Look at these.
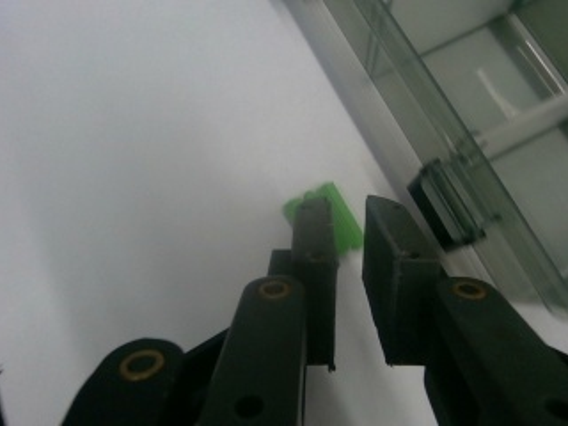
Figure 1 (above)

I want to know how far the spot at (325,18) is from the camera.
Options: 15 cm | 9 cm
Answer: 15 cm
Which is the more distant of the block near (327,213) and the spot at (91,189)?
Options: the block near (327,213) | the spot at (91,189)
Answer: the spot at (91,189)
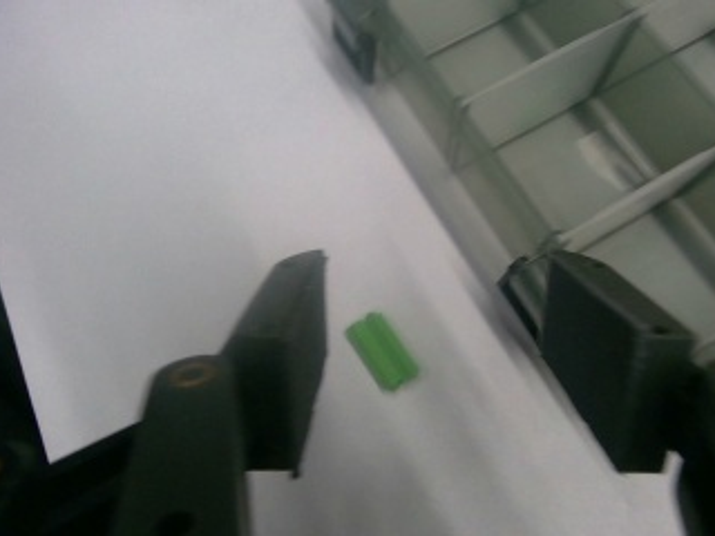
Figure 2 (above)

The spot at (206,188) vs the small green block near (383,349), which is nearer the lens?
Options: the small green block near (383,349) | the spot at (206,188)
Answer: the small green block near (383,349)
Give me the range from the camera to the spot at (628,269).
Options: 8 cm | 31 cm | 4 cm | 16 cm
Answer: 16 cm
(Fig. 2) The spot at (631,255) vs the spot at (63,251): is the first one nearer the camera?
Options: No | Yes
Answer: Yes
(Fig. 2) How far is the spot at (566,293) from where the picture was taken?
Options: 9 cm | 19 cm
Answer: 9 cm
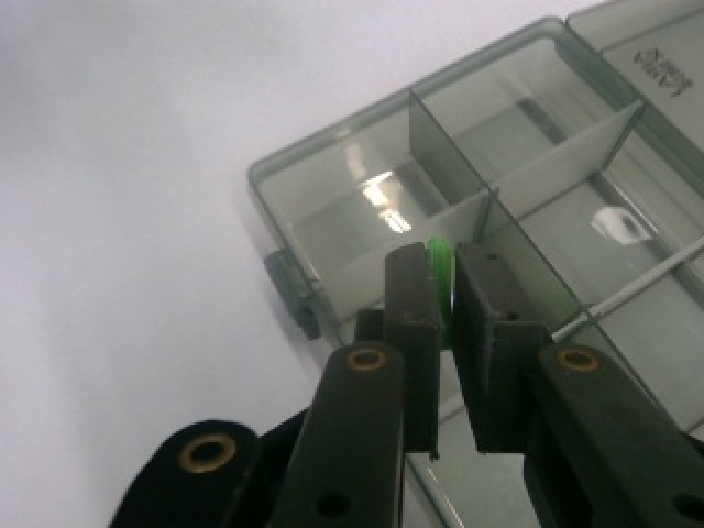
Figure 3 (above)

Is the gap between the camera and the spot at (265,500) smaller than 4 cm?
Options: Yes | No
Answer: No
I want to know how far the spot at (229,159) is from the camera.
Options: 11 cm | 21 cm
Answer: 21 cm
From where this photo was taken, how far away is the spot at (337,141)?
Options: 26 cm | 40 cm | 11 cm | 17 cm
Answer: 17 cm
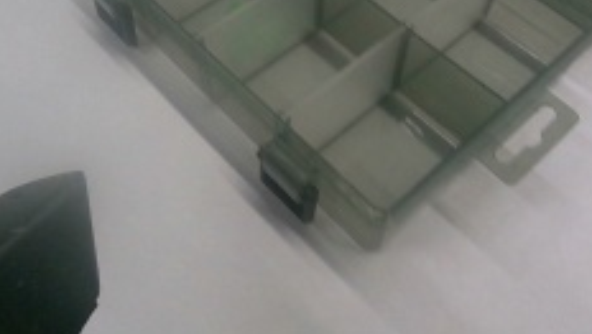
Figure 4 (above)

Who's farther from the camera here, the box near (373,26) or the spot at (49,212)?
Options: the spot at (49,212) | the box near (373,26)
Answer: the box near (373,26)
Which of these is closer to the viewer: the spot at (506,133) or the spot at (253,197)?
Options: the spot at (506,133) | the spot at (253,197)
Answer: the spot at (506,133)
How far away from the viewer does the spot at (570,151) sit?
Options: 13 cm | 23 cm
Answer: 23 cm
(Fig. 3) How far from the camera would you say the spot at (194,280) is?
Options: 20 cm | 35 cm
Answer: 20 cm
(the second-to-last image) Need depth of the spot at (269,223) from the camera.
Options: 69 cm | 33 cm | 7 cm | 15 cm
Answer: 15 cm
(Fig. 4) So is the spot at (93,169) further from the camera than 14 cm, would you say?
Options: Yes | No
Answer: Yes
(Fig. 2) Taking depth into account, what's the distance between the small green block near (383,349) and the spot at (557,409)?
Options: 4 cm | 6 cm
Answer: 6 cm
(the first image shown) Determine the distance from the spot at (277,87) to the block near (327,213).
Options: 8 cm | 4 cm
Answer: 8 cm
